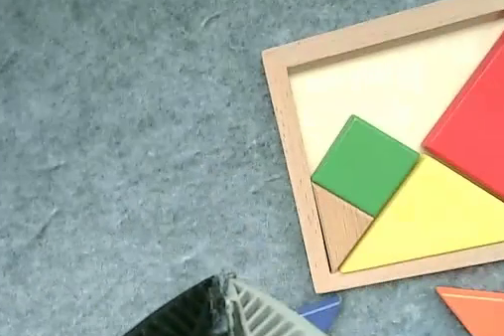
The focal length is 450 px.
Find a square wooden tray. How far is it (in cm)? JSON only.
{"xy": [312, 52], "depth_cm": 19.2}
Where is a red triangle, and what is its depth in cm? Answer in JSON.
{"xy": [488, 134], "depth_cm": 19.7}
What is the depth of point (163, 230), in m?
0.23
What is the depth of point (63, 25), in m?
0.20
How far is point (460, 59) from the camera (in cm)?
19.5
